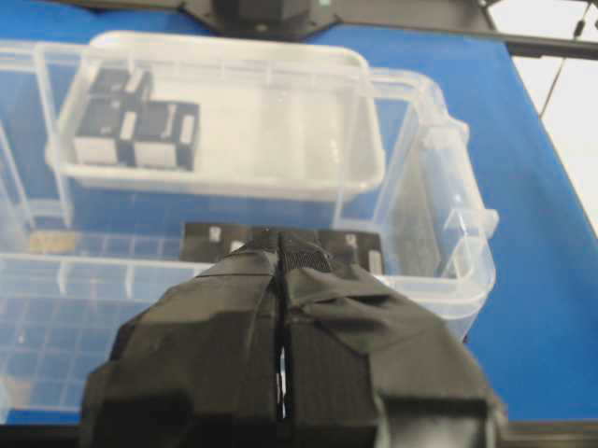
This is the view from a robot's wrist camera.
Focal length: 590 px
Operator: Which one is closer to the lens, the point at [168, 66] or the point at [150, 215], in this image?
[A] the point at [168, 66] [B] the point at [150, 215]
Robot: [A] the point at [168, 66]
Operator: How far into the scene is the point at [363, 153], counting from the camera?
[A] 0.431 m [B] 0.274 m
Robot: [A] 0.431 m
Operator: Estimate depth: the point at [116, 147].
[A] 0.867 m [B] 0.431 m
Robot: [B] 0.431 m
Operator: Is the point at [113, 288] or is the point at [220, 123] the farther one from the camera?
[A] the point at [113, 288] [B] the point at [220, 123]
Robot: [B] the point at [220, 123]
Operator: How far does the point at [220, 123] sit from the point at [168, 66]?
[A] 0.055 m [B] 0.032 m [C] 0.093 m
Robot: [A] 0.055 m
Operator: Tell me the distance from the viewpoint to the point at [151, 222].
[A] 0.464 m [B] 1.013 m
Robot: [A] 0.464 m
Operator: Based on this photo, what's the distance between the point at [151, 222] and the point at [116, 147]?
[A] 0.035 m [B] 0.066 m
Robot: [B] 0.066 m
